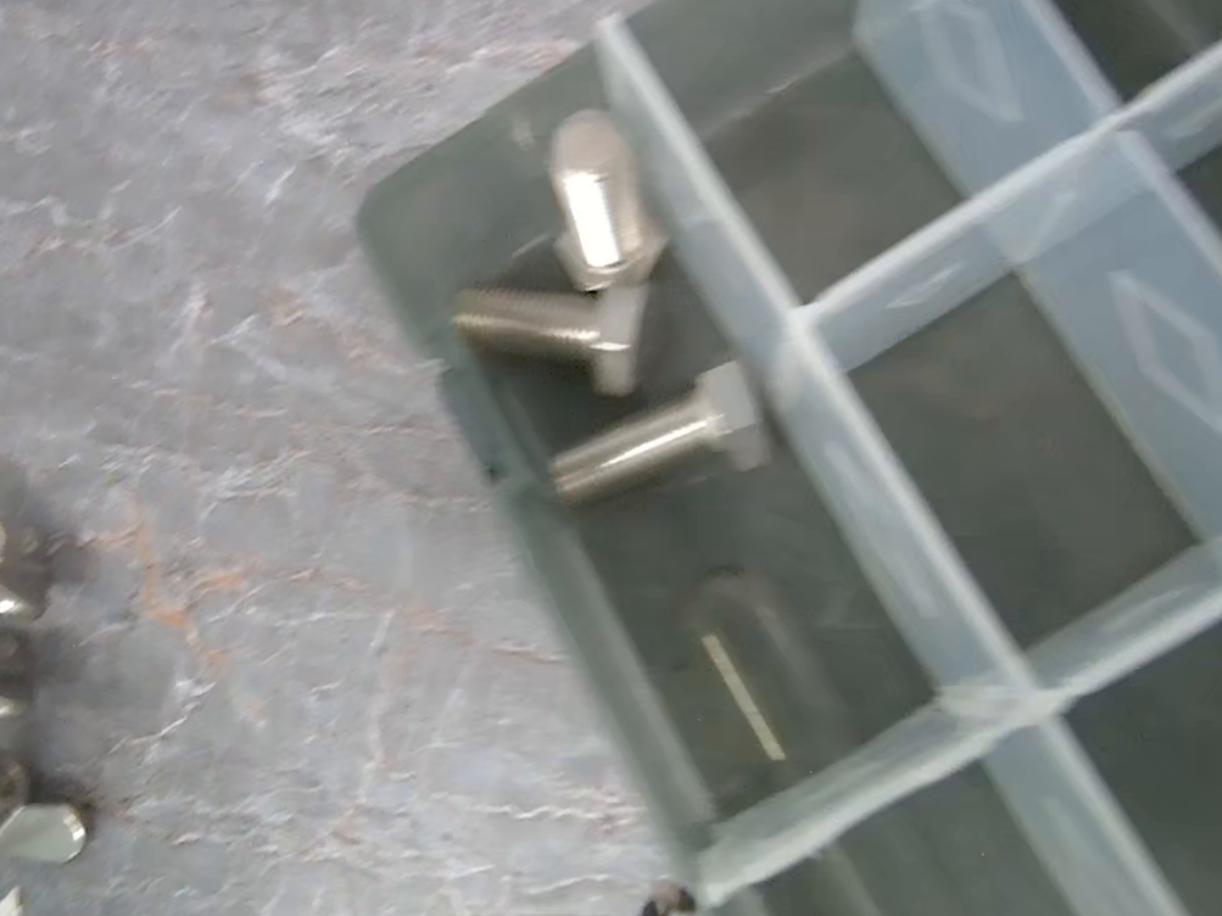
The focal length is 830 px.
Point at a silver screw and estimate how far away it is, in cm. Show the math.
Pixel: (608, 247)
Edges: (563, 120), (626, 283)
Span in the image = √((626 − 563)² + (283 − 120)²) = 175 px
Actual span ≈ 3.7 cm
Depth = focal length × actual span ÷ span in the image = 830 × 3.7 ÷ 175 = 17.5 cm
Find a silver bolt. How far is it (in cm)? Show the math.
Pixel: (714, 420)
Edges: (565, 502), (759, 405)
Span in the image = √((759 − 565)² + (502 − 405)²) = 217 px
Actual span ≈ 4.9 cm
Depth = focal length × actual span ÷ span in the image = 830 × 4.9 ÷ 217 = 18.7 cm
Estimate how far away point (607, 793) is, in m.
0.198
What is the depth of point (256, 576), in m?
0.224
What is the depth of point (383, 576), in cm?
21.7
